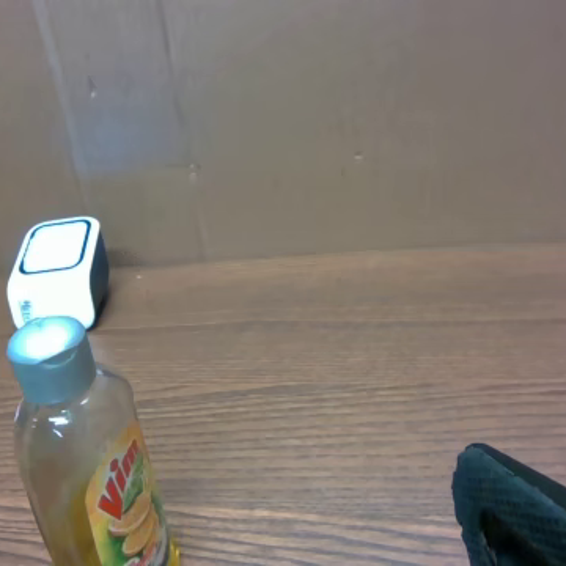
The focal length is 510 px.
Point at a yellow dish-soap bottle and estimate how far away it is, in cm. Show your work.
Location: (87, 477)
Edge pixels: (19, 468), (141, 432)
Apparent size = √((141 − 19)² + (468 − 432)²) = 127 px
Physical size ≈ 5.4 cm
Depth = focal length × physical size ÷ apparent size = 510 × 5.4 ÷ 127 = 21.7 cm
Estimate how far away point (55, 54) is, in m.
0.580
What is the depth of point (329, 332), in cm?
46.7
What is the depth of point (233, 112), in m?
0.571
